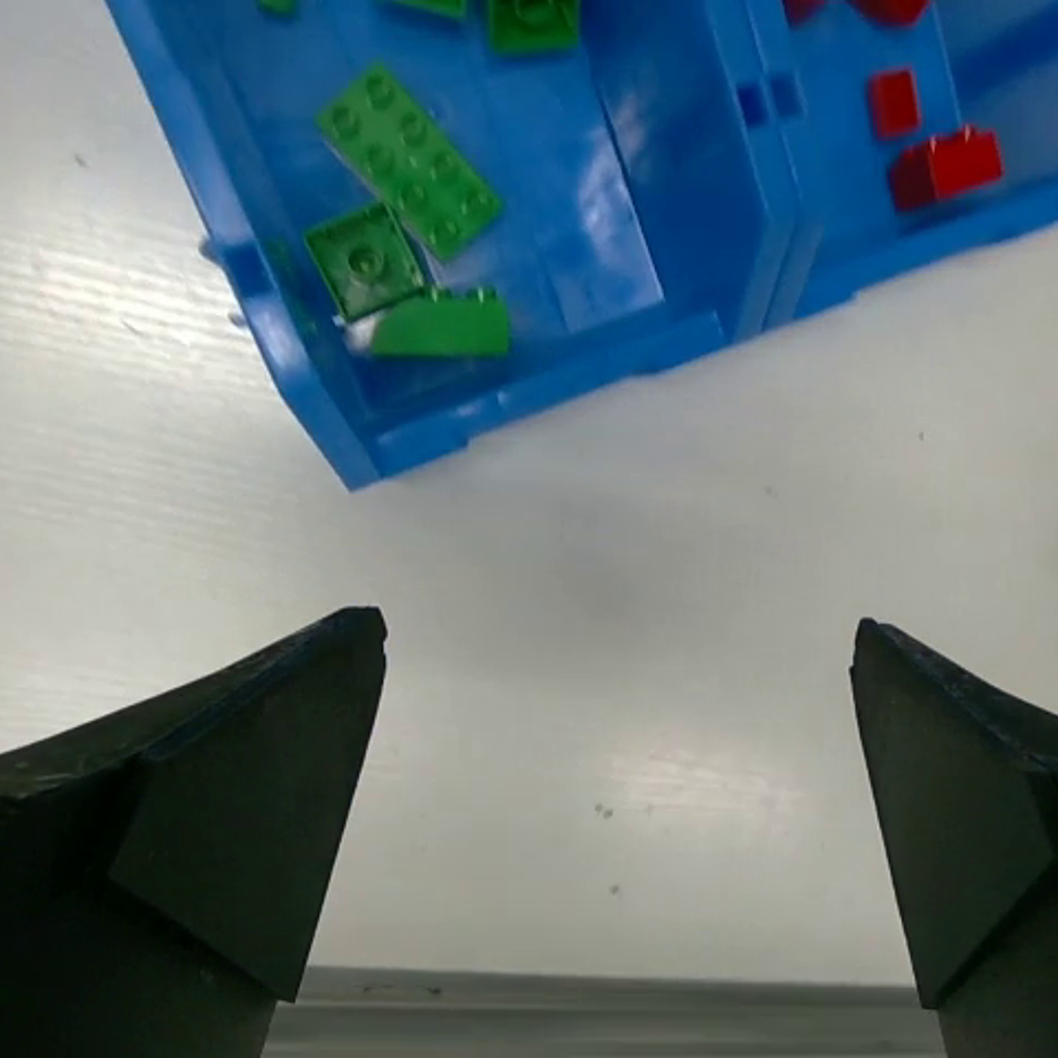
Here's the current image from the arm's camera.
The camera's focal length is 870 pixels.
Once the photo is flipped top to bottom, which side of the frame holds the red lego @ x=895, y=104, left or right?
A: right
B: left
A
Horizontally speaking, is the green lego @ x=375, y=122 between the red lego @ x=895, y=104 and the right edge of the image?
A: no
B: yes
A
